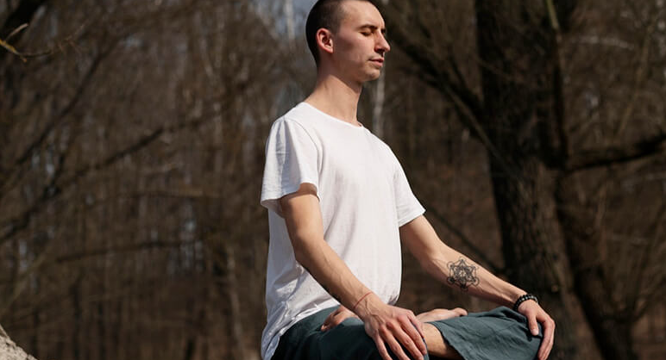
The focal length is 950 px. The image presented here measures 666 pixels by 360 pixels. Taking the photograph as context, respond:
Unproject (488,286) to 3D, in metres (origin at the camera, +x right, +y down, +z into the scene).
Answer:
(0.48, 0.33, 2.92)

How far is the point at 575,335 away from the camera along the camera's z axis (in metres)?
9.76

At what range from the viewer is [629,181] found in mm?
15058

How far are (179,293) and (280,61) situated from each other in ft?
43.9

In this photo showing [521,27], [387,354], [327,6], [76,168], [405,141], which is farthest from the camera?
[405,141]

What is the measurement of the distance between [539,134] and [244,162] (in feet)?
36.1

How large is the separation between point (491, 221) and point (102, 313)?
51.1 feet

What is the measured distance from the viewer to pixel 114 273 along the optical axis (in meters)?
22.7

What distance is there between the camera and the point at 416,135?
1519 centimetres

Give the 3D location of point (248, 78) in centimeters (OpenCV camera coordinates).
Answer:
(-112, -135, 1280)

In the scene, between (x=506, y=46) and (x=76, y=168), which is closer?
(x=506, y=46)

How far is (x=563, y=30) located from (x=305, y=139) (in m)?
6.88

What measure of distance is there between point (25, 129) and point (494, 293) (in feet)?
36.0

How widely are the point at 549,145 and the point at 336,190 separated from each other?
6945mm

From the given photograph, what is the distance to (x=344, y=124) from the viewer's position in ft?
9.34

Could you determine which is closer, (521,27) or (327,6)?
(327,6)

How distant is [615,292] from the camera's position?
491 inches

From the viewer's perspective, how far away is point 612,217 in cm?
1483

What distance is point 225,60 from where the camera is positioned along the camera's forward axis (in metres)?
16.5

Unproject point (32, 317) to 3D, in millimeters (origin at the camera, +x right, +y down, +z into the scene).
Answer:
(-4728, 2173, 15400)

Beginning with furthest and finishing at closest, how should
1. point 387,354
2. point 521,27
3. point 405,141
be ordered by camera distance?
point 405,141 → point 521,27 → point 387,354

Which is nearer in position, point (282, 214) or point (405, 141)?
point (282, 214)

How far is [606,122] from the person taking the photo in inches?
481
